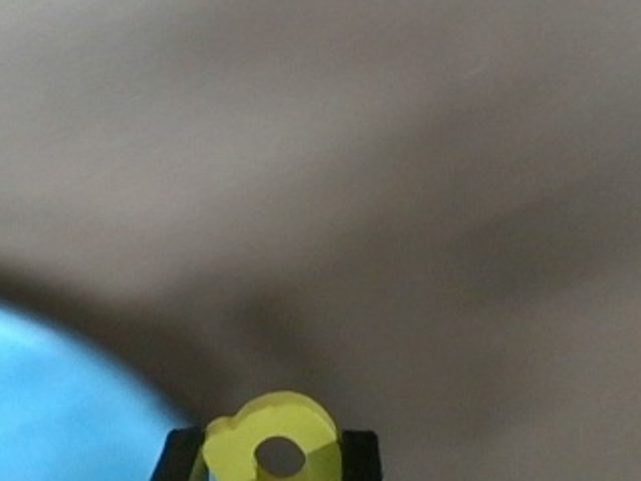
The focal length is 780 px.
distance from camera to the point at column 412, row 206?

It's roughly 201 mm from the lens.

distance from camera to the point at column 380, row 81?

It's roughly 189 mm from the lens.

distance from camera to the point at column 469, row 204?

It's roughly 201 mm from the lens.

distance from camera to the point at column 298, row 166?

It's roughly 197 mm from the lens.

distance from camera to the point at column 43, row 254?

It's roughly 204 mm from the lens.

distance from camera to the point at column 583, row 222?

It's roughly 203 mm from the lens.

